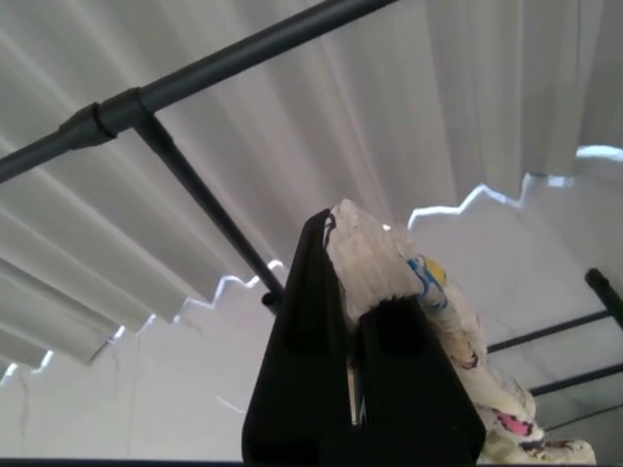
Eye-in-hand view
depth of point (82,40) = 86.5 centimeters
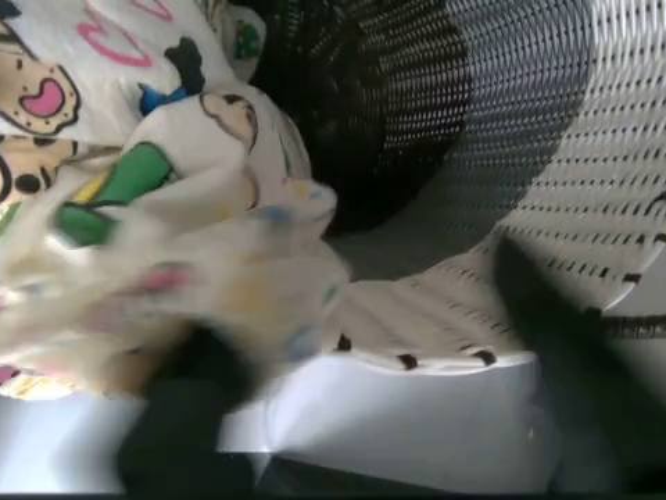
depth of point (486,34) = 50.3 centimeters
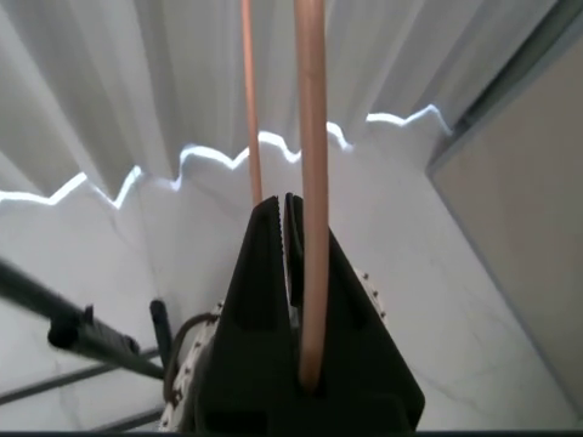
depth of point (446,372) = 108.4 centimeters
